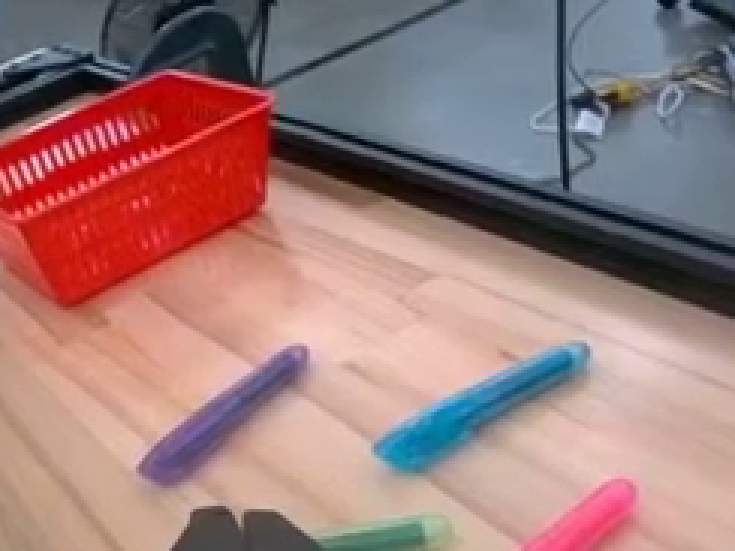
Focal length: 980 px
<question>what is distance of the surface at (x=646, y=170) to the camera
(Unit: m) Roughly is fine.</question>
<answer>About 2.44 m.</answer>
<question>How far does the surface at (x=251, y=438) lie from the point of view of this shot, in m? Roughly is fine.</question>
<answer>About 0.36 m.</answer>
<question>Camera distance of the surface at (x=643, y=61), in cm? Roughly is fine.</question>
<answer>About 304 cm.</answer>
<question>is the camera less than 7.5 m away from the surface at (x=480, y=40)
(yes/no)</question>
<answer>Yes.</answer>
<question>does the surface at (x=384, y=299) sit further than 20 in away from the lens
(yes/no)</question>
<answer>No.</answer>
